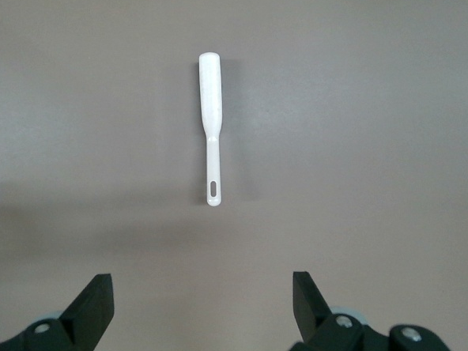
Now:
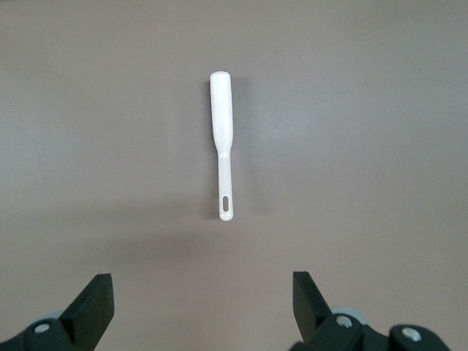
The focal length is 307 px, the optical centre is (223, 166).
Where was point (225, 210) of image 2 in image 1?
[213, 195]
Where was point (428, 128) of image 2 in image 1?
[423, 114]
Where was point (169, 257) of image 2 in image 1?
[157, 242]
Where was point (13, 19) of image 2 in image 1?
out of view
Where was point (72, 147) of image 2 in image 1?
[57, 130]
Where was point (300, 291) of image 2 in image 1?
on the gripper
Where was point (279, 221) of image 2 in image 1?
[268, 207]
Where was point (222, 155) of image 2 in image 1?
[210, 139]
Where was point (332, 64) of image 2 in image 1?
[326, 46]
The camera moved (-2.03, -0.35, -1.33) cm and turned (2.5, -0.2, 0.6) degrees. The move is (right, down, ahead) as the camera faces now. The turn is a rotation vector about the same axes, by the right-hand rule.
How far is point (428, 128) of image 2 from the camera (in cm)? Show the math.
Match in image 1: (423, 114)
Lens distortion: small
With the camera's turn undone = (423, 114) rotated by (-2.5, 0.2, -0.6) degrees = (423, 126)
Disparity in x = 423 - 428 = -5 px, too small to triangulate
Depth ≈ 61.8 cm
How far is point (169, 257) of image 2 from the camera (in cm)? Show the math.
Match in image 1: (157, 242)
Lens distortion: small
With the camera's turn undone = (157, 242) rotated by (-2.5, 0.2, -0.6) degrees = (158, 257)
Disparity in x = 158 - 169 = -11 px
Pixels from centre = 158 - 223 = -65 px
Depth = (focal length · move right - pixels from centre · move ahead) / disparity = (307 · (-2.03) - (-65) · (-1.33)) / (-11) = (-623.21 - 86.45) / (-11) = -709.66 / (-11) = 64.5 cm
